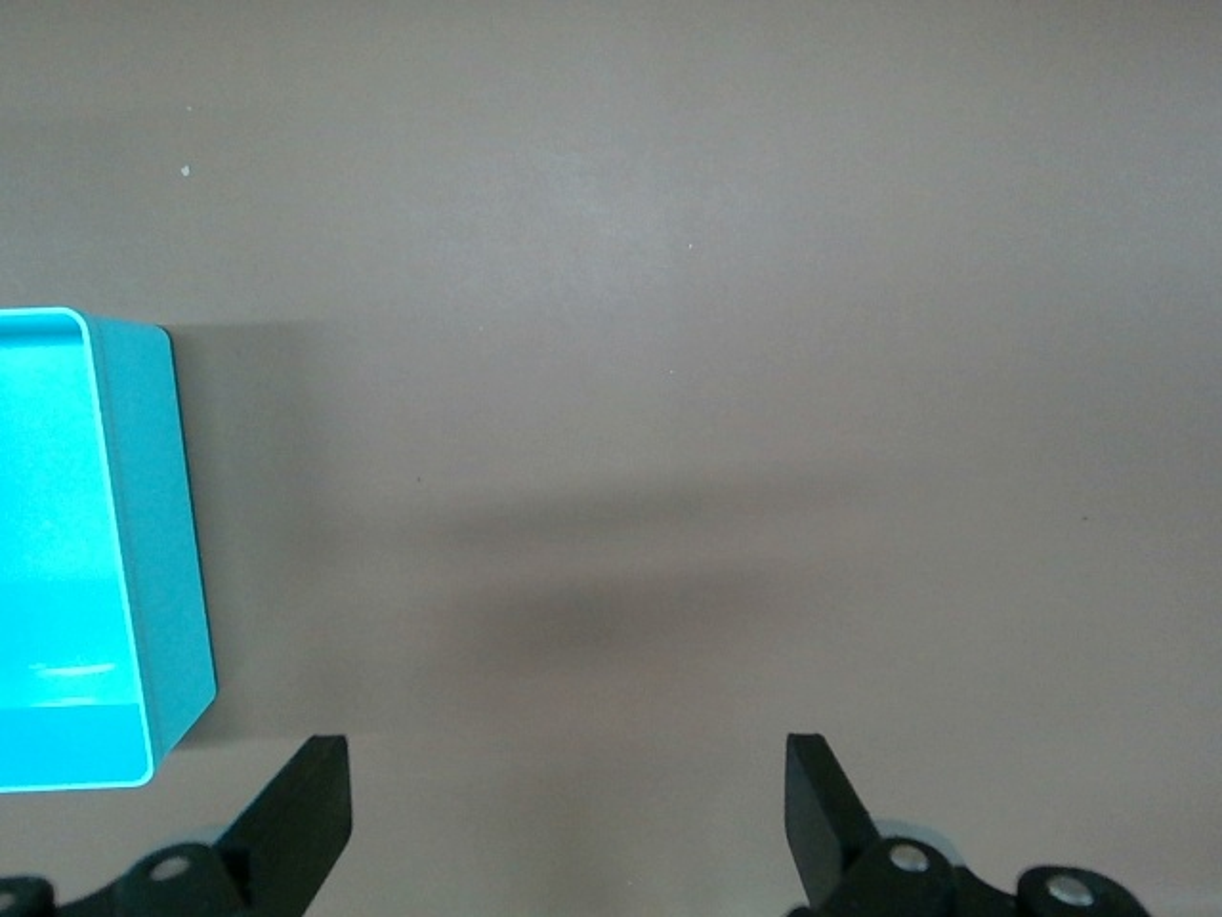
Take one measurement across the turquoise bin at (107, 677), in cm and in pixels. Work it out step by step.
Real size ≈ 31.1 cm
Edge pixels: (107, 319), (107, 786)
Apparent size = 786 - 319 = 467 px
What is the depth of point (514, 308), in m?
0.546
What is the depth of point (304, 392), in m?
0.556
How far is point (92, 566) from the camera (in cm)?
57.7
